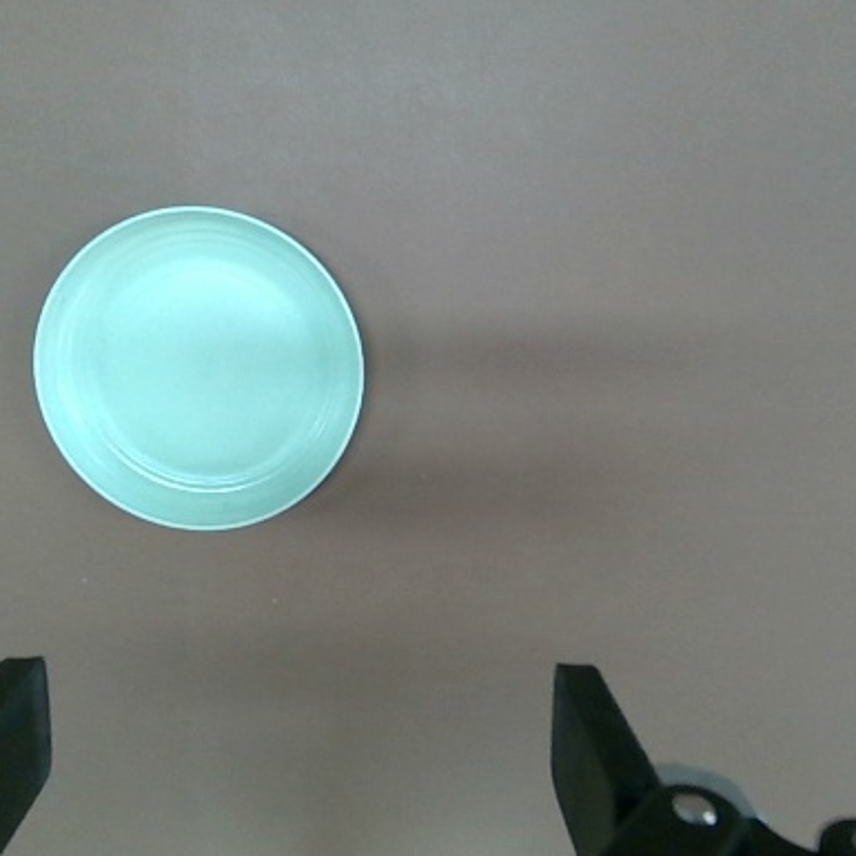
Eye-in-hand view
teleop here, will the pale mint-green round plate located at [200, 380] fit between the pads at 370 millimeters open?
yes
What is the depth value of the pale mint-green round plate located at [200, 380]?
Roughly 53.4 centimeters.
